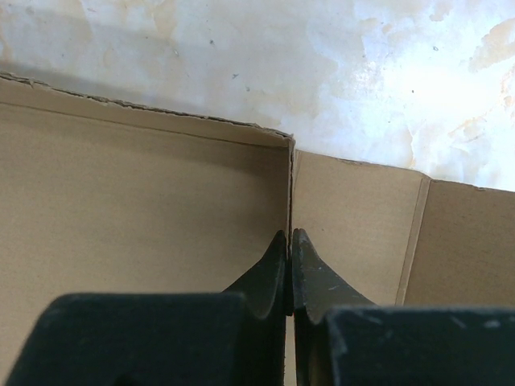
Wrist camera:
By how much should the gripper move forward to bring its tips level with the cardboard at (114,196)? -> 3 centimetres
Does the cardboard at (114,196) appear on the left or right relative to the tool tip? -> left
